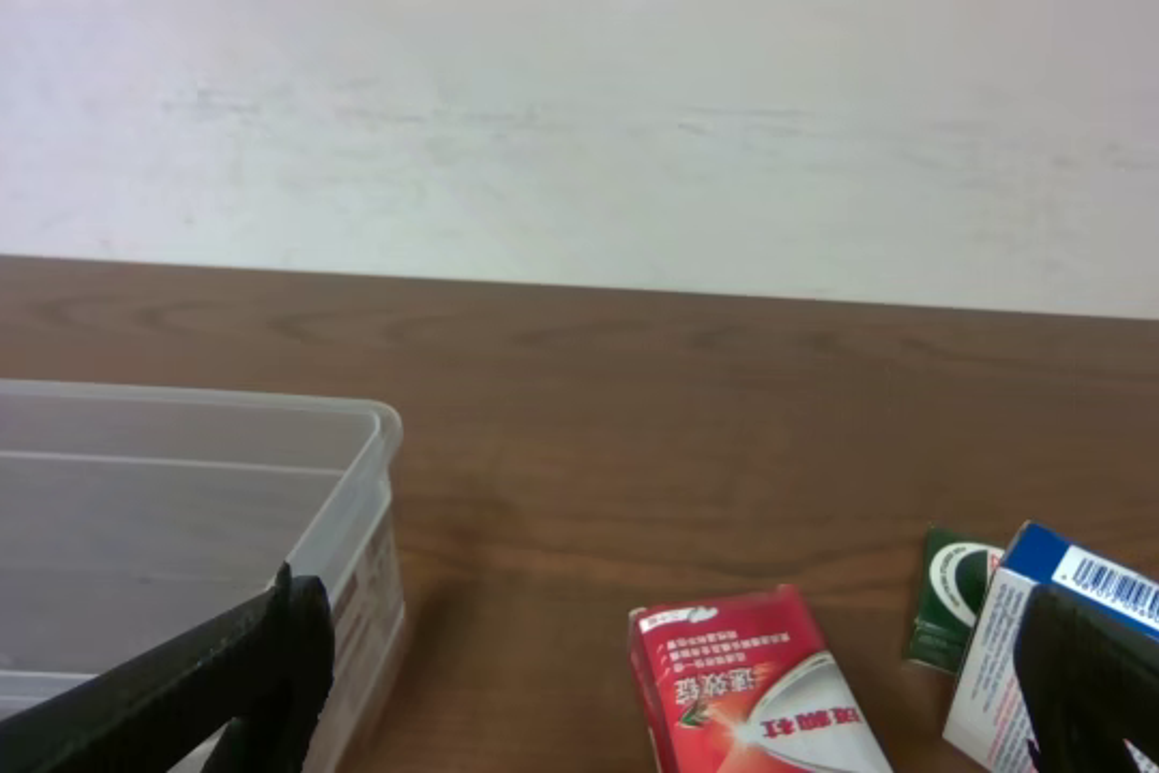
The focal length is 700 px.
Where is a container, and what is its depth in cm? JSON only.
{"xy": [170, 490], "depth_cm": 29.0}
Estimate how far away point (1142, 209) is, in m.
0.56
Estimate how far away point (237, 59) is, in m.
0.54
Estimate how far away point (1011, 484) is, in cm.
39.7
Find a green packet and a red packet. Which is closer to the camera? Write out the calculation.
Green packet: at (962, 561), depth ≈ 30.7 cm
Red packet: at (752, 709), depth ≈ 23.0 cm
Depths: 23.0 < 30.7
Closer: red packet
